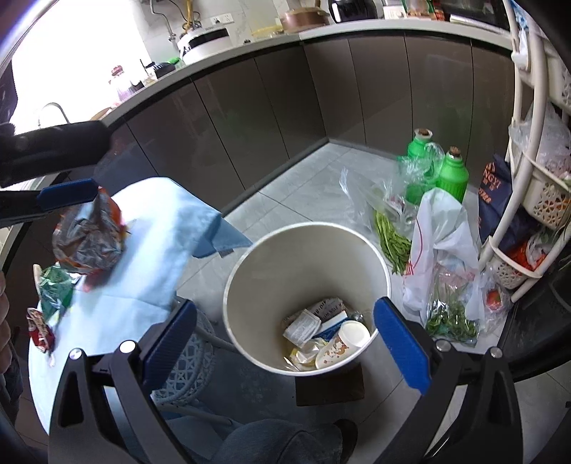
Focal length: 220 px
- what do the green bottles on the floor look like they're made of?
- plastic, by the look
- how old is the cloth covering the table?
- can't tell from the photo
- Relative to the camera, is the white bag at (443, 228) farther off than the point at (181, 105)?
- No
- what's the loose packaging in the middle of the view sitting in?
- It's at the bottom of the round cream bin.
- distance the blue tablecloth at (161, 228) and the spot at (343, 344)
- I'd say 11.7 in.
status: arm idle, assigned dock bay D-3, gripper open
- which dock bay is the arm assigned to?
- bay D-3
